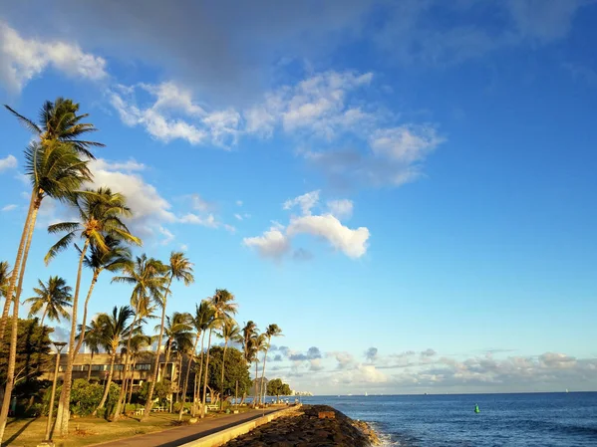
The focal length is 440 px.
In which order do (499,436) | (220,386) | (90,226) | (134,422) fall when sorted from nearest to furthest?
(90,226) → (134,422) → (499,436) → (220,386)

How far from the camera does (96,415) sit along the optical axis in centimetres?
3955

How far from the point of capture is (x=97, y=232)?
25138mm

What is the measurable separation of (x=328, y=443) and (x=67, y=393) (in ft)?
54.7

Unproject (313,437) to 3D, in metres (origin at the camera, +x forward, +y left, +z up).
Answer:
(32.37, -1.10, -15.73)

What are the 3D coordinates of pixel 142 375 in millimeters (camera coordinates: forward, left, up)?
(66149, 23457, -22872)

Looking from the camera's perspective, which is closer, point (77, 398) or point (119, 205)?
point (119, 205)

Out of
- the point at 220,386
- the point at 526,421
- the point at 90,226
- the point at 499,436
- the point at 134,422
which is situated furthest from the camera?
the point at 526,421

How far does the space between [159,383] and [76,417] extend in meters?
15.8

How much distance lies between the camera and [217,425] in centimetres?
3388

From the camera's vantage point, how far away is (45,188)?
19326mm

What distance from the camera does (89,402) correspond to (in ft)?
132

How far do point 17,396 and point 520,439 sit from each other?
54307 mm

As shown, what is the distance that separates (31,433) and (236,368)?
44.0m

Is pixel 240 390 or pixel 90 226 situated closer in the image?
pixel 90 226

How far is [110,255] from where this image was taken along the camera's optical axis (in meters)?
28.2

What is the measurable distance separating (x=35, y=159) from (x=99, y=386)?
30.7 meters

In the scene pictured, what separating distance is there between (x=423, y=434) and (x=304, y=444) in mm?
35978

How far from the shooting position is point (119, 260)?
28.7 m

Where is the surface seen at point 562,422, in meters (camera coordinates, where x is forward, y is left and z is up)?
(76.32, -45.74, -34.53)

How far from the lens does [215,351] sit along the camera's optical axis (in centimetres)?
6976

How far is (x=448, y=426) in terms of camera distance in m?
73.0
